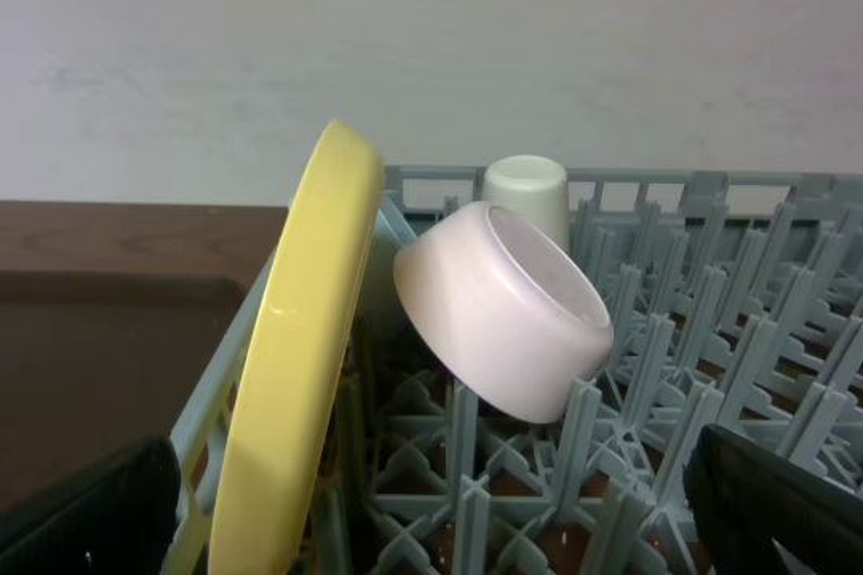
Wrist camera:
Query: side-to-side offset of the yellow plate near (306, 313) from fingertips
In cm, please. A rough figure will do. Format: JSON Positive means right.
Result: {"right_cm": -3}
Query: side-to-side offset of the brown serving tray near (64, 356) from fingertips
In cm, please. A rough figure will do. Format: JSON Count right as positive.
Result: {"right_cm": -26}
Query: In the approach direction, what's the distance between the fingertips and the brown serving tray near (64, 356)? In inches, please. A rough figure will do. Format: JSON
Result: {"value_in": 10}
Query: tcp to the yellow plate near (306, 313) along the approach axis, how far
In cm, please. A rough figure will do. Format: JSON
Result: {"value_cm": 4}
